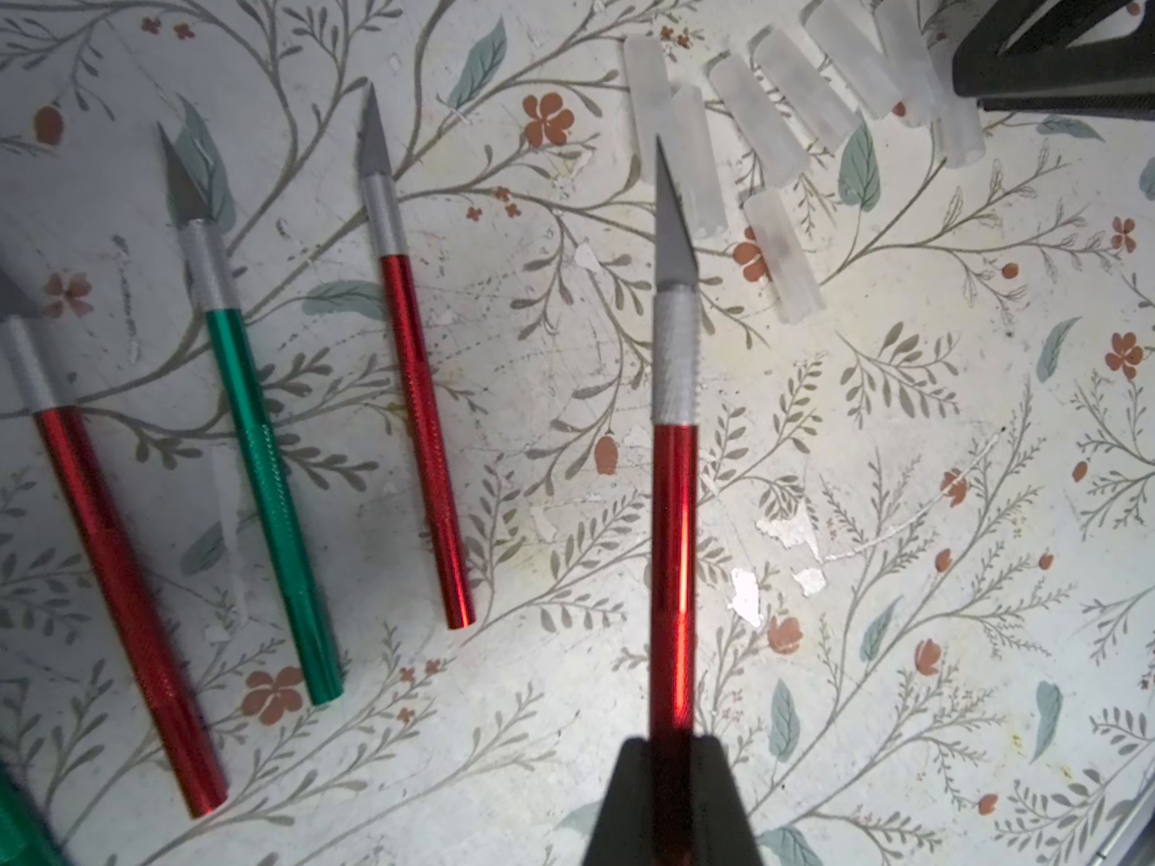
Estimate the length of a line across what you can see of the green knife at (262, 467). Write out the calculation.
Real span ≈ 13.5 cm
Edge pixels: (173, 146), (328, 701)
Span in the image = √((328 - 173)² + (701 - 146)²) = 576 px
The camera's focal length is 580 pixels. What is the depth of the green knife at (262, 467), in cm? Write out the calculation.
Depth = focal length · real span / span in the image = 580 · 13.5 / 576 = 13.6 cm
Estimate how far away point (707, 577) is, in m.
0.18
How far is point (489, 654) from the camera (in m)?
0.16
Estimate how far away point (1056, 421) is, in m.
0.23
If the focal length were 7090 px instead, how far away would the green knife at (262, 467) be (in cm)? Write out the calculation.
Depth = focal length · real span / span in the image = 7090 · 13.5 / 576 = 166.2 cm
